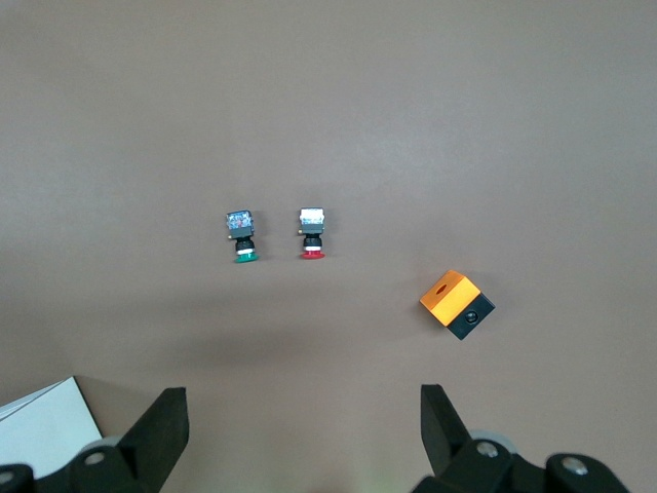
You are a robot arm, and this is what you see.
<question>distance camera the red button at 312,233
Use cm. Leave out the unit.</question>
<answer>61.2</answer>
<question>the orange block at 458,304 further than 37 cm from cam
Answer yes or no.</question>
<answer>Yes</answer>
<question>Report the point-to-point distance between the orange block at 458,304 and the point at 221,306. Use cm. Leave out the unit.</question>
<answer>37.3</answer>
